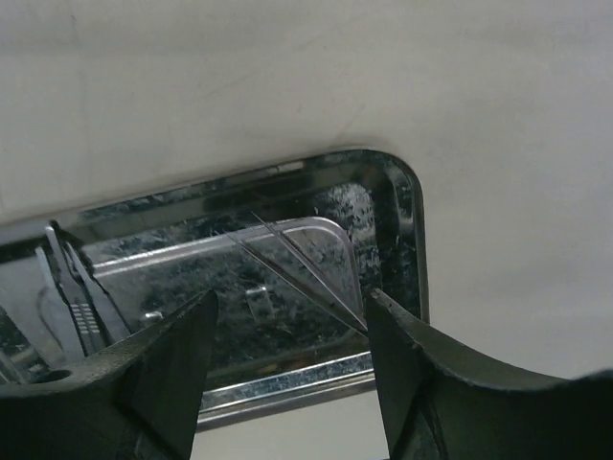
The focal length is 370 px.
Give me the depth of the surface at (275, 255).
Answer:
It's 196 mm away.
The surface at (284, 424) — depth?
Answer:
It's 267 mm away.
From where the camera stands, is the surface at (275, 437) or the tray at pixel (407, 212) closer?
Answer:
Closer: the tray at pixel (407, 212)
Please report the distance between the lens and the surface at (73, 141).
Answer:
157 mm, roughly.
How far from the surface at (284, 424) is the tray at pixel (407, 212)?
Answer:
I'd say 180 mm.
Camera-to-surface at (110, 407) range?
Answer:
Around 67 mm.
